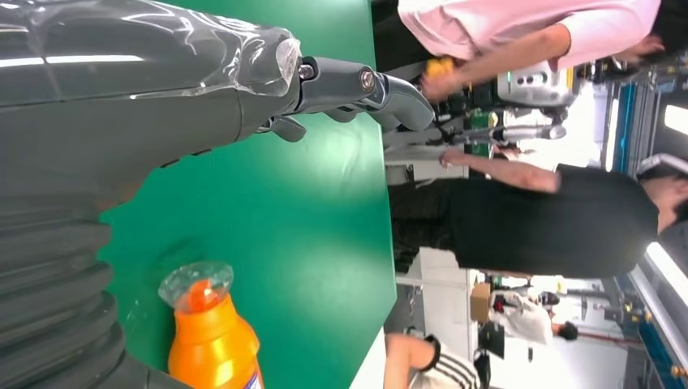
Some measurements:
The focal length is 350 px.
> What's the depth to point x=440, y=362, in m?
1.094
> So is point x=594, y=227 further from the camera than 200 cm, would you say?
nope
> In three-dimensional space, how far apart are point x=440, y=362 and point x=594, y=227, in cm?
72.8
